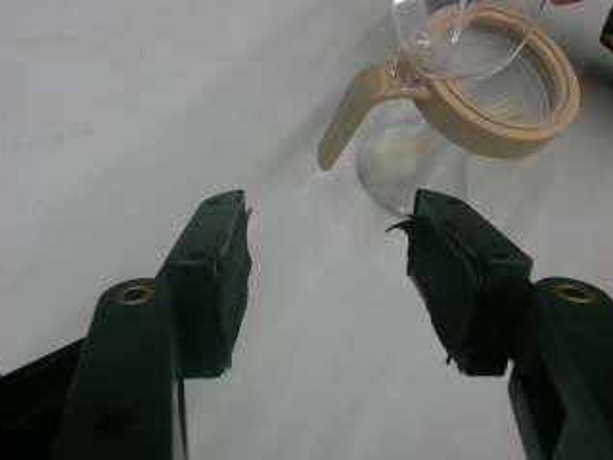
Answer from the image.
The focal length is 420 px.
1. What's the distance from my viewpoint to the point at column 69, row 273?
20.1 cm
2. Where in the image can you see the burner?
The camera can't see the burner from here.
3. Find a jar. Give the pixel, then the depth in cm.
column 458, row 106, 17.4 cm
